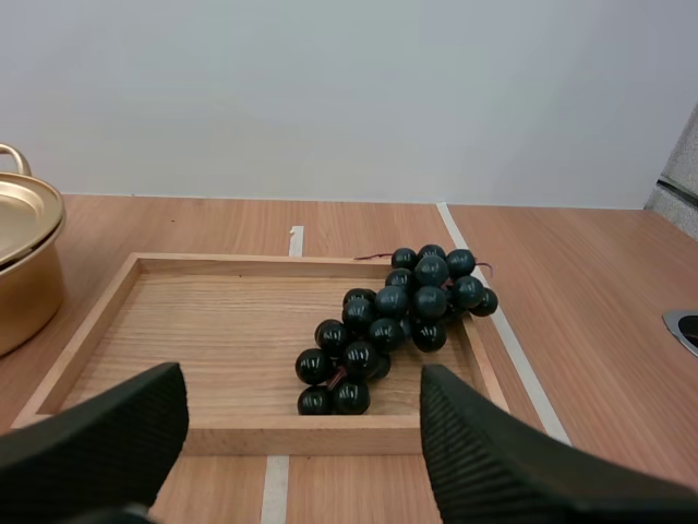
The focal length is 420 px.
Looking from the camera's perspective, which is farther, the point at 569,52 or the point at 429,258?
the point at 569,52

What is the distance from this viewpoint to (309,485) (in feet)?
0.719

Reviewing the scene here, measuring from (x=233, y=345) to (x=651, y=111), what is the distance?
0.493 m

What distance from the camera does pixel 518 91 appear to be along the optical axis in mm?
432

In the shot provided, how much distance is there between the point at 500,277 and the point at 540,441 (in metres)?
0.330

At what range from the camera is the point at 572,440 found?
0.821 feet

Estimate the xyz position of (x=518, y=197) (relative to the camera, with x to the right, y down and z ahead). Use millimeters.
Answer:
(200, -83, 505)

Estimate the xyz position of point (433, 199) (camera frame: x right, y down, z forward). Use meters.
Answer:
(0.096, -0.079, 0.498)

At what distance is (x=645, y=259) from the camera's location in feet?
1.404

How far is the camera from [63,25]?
373mm

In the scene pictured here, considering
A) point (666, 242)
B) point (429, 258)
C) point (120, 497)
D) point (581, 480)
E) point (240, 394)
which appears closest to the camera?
point (581, 480)

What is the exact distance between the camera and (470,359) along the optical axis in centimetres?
27.6

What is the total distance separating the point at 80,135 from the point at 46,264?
0.214 m

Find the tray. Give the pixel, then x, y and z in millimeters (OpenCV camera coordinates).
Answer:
(165,317), at (-135, 37, 305)

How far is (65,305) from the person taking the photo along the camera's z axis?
0.321 meters

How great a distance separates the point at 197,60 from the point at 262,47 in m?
0.063

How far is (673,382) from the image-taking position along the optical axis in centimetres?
29.4

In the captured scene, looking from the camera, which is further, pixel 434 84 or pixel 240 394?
pixel 434 84
